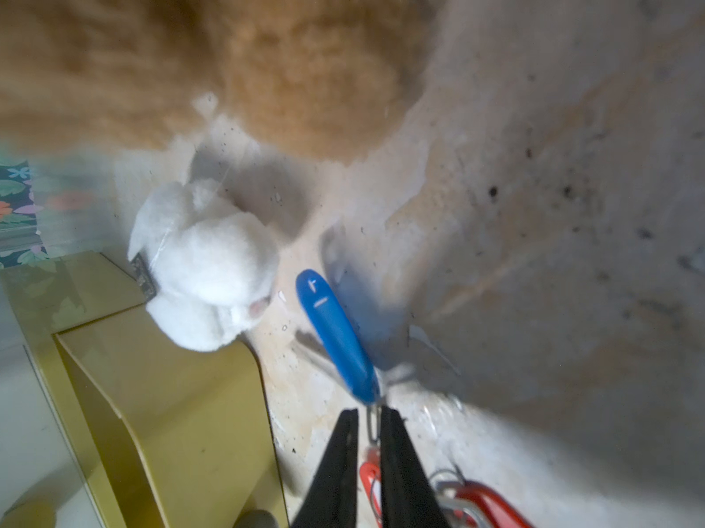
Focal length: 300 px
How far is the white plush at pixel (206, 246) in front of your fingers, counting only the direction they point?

2.5 cm along the approach axis.

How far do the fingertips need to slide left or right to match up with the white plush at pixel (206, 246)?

5.0 cm to the left, approximately.

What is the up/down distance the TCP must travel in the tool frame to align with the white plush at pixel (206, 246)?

Target offset 4.8 cm up.

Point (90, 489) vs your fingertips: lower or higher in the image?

In the image, point (90, 489) appears lower than the fingertips.

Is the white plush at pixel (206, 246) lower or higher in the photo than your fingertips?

The white plush at pixel (206, 246) is higher in the photo.

